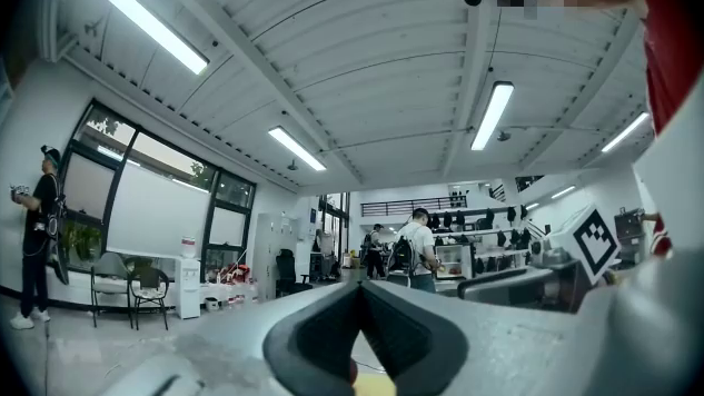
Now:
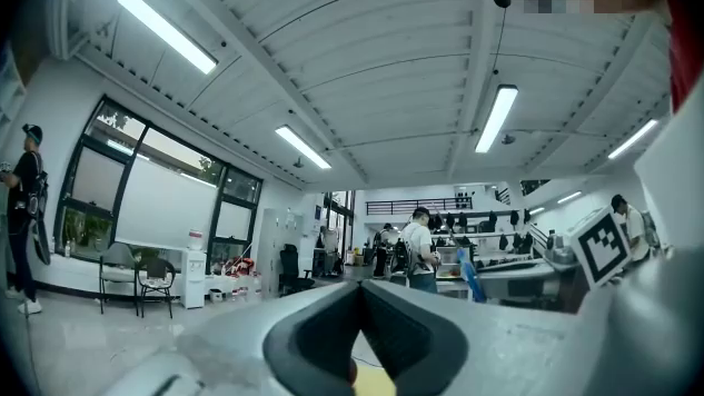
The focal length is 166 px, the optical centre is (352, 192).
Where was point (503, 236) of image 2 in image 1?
[500, 233]
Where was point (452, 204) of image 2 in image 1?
[446, 203]
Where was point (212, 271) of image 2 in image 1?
[207, 280]
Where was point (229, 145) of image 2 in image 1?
[221, 148]
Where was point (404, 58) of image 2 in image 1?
[399, 56]
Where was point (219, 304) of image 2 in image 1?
[216, 312]
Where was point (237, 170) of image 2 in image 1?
[230, 175]
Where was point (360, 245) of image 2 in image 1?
[357, 247]
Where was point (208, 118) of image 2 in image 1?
[199, 121]
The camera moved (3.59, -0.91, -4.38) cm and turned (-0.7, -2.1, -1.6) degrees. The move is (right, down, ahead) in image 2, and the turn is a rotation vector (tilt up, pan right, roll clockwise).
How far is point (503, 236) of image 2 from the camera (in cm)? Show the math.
In image 1: (500, 233)
Lens distortion: too large to triangulate
Estimated depth ~ 206.4 cm
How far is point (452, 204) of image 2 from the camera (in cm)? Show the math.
In image 1: (446, 203)
Lens distortion: too large to triangulate
Estimated depth ~ 430.7 cm
